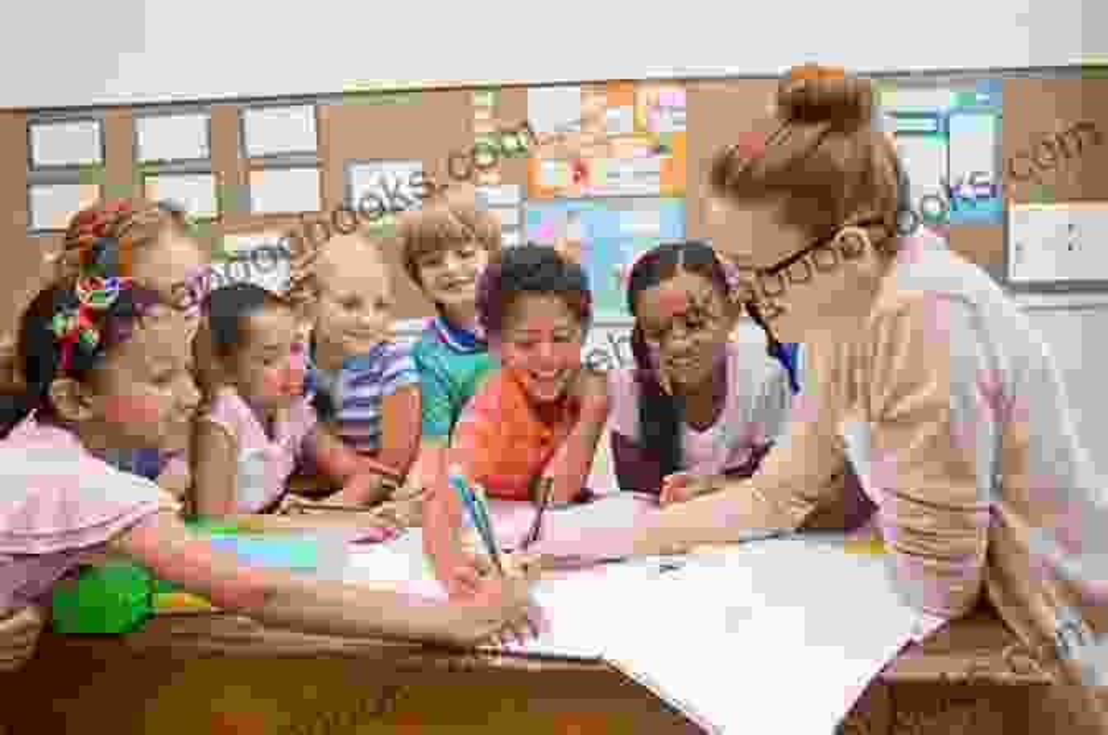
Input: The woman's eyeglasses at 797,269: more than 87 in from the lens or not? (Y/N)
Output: N
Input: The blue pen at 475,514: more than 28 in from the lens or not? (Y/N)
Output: Y
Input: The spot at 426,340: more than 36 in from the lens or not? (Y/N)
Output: Y
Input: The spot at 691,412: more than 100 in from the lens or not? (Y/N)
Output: N
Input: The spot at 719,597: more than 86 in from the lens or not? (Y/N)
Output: N
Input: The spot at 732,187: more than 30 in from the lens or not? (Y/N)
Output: Y
